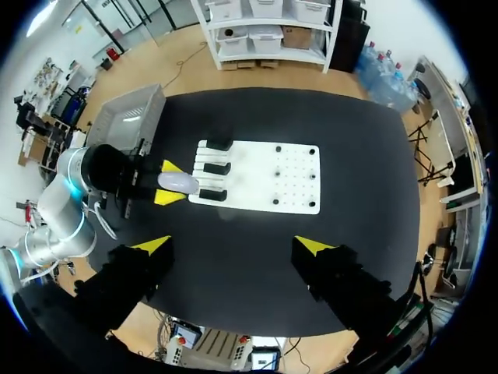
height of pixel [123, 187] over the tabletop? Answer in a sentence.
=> It's 0.179 m up.
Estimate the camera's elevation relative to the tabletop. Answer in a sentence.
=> The camera is at 0.354 m.
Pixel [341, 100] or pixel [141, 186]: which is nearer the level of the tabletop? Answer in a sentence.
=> It's pixel [341, 100].
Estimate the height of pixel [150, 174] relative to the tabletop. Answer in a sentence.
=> Its height is 0.165 m.
